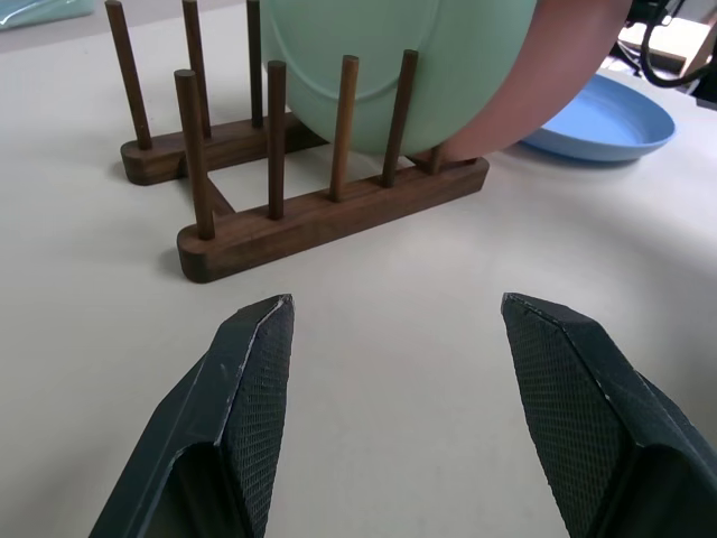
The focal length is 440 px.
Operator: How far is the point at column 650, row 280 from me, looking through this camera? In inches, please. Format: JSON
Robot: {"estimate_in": 10.6}
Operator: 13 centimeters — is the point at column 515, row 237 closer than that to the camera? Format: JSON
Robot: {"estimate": false}
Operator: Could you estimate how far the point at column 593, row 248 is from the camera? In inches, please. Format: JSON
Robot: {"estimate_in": 11.3}
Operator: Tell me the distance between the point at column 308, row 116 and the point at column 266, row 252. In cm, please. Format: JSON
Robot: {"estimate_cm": 10.7}
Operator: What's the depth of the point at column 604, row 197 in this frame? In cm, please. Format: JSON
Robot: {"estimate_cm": 33.6}
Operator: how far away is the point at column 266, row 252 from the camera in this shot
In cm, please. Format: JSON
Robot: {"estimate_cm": 22.9}
